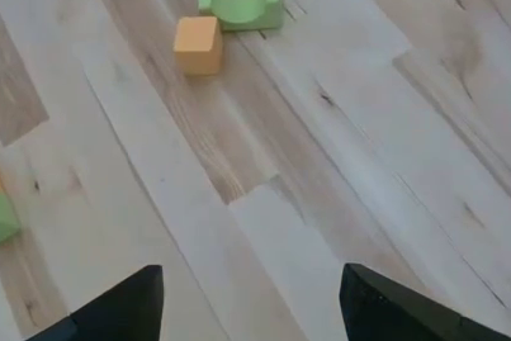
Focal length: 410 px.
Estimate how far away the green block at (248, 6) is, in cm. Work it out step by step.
Physical size ≈ 6.3 cm
Edges: (198, 6), (283, 6)
Size in the image = 283 - 198 = 85 px
Distance = focal length · physical size / size in the image = 410 · 6.3 / 85 = 30.4 cm
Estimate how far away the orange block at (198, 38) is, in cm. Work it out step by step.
Physical size ≈ 4.1 cm
Edges: (198, 17), (198, 75)
Size in the image = 75 - 17 = 58 px
Distance = focal length · physical size / size in the image = 410 · 4.1 / 58 = 29.0 cm
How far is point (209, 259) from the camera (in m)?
0.28
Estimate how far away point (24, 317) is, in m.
0.30
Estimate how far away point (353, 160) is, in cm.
28.1
